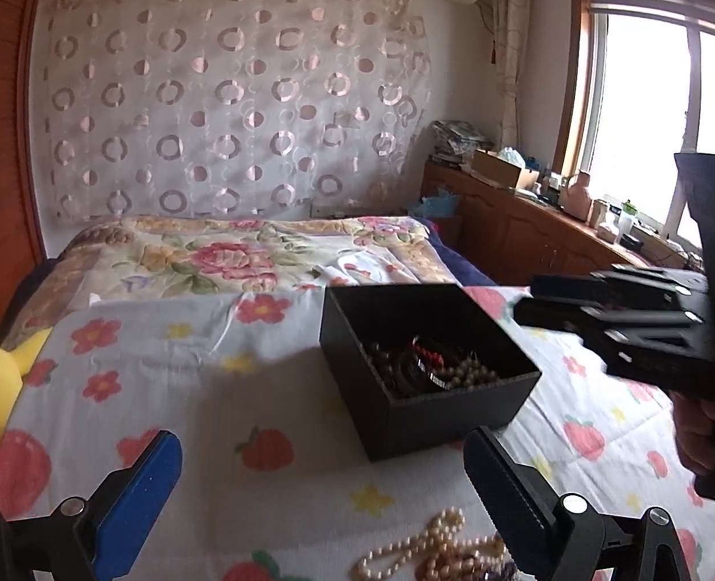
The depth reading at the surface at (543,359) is 34 cm.
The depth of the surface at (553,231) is 140 cm.
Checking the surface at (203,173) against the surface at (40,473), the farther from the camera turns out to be the surface at (203,173).
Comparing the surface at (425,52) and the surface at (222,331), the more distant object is the surface at (425,52).
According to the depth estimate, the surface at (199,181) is 179 cm from the camera.
